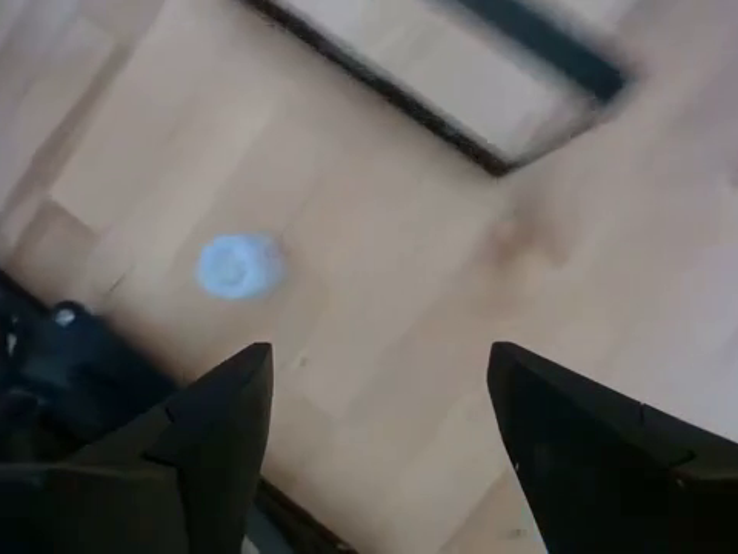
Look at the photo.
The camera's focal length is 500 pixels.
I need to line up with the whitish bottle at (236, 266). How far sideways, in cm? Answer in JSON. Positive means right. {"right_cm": -5.6}
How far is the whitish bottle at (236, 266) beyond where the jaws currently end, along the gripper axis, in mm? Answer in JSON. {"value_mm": 135}
